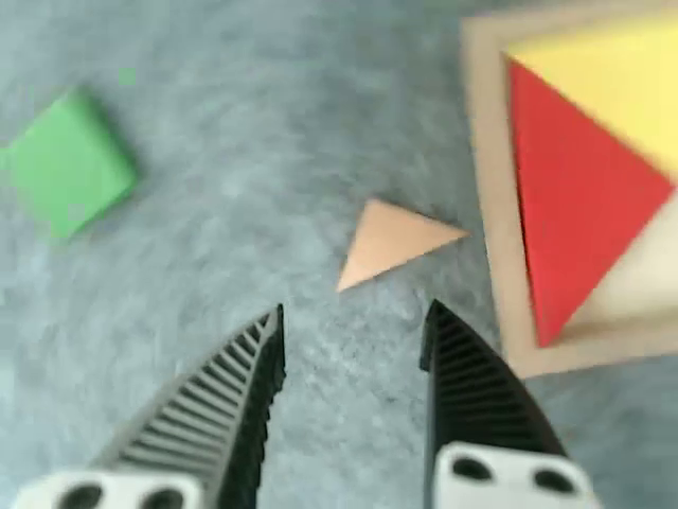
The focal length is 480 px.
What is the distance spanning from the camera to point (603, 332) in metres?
0.15

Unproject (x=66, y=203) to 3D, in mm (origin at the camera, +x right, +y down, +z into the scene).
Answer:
(-91, -17, 167)

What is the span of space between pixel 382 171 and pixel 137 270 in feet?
0.33

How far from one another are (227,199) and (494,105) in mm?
93

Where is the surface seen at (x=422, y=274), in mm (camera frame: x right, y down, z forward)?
(32, 7, 167)

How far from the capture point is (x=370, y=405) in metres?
0.18

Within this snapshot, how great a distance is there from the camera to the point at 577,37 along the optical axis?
0.13 meters

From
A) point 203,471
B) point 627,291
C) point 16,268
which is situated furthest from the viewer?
point 16,268

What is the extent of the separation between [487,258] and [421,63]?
6.6 centimetres

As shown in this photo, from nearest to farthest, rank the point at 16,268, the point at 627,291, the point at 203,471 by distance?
the point at 203,471
the point at 627,291
the point at 16,268

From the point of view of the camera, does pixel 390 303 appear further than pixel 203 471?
Yes

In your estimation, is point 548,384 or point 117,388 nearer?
point 548,384

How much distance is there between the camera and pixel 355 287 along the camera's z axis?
6.78 inches

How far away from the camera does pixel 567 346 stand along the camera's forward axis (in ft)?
0.50

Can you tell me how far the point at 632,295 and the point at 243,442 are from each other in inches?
5.10

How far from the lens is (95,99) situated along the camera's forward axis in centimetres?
16.5

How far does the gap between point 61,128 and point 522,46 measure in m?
0.15

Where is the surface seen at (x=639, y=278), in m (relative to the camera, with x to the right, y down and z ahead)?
(0.095, 0.008, 0.149)

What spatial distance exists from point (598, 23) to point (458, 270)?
8.2cm

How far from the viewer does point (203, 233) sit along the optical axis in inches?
6.91

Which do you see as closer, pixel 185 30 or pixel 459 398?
pixel 459 398

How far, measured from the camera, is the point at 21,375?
0.672ft

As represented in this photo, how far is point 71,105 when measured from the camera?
15.9cm
